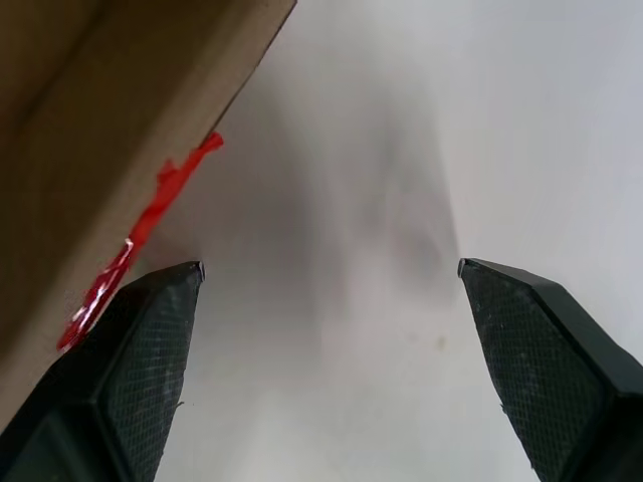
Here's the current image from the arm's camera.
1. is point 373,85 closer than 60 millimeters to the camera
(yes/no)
no
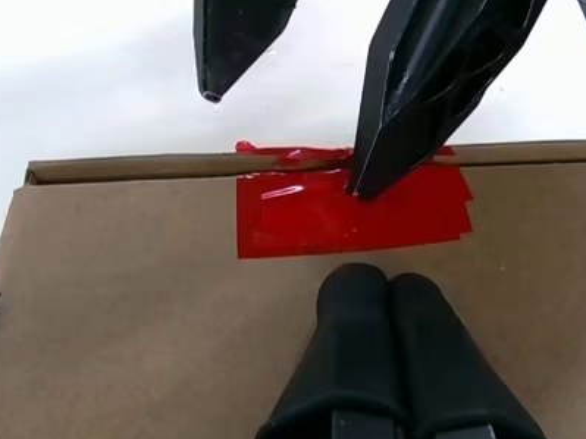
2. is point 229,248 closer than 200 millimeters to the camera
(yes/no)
yes
